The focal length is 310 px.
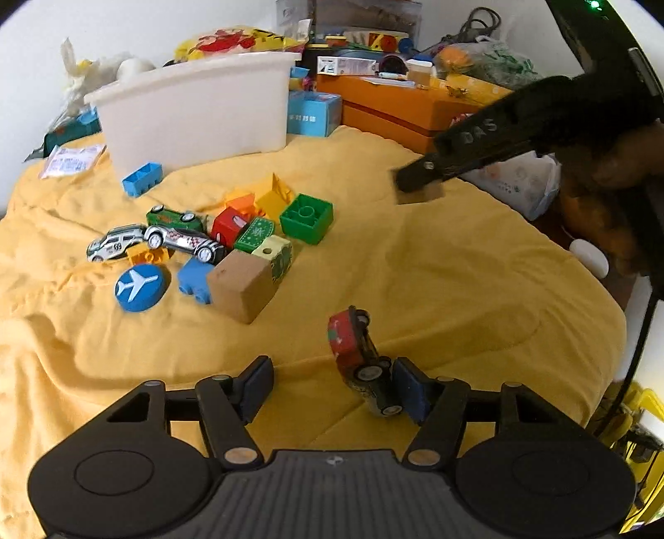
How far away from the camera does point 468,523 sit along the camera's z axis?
0.128 feet

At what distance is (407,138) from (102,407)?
0.460m

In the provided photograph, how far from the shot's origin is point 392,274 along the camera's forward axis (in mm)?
212

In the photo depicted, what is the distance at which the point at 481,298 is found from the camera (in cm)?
19.7

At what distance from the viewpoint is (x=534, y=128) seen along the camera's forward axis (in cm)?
10.6

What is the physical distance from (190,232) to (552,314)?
0.270 m

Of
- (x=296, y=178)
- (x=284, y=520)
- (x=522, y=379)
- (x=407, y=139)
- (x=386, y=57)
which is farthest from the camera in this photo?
(x=386, y=57)

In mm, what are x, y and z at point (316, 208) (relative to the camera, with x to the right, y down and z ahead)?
(-12, -68, 239)

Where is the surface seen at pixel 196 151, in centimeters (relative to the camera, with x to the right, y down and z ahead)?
(-16.9, -18.0, 33.2)

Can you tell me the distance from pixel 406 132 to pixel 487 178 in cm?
13.6

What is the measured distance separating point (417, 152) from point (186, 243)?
34.4 centimetres

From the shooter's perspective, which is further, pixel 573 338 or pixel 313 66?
pixel 313 66

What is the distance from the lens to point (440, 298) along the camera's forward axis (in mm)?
196

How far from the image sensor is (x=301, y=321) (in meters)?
0.182

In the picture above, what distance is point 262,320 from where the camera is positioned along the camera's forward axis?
0.182 m

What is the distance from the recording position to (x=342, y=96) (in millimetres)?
480

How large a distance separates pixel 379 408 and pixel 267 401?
0.052 m

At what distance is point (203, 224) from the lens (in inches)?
8.67

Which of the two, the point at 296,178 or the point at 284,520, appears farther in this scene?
the point at 296,178

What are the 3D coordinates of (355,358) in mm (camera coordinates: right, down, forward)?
(10, 25, 121)

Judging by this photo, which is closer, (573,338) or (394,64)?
(573,338)

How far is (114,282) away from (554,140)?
11.68 inches

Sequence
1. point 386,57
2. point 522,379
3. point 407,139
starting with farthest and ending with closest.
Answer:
point 386,57 → point 407,139 → point 522,379
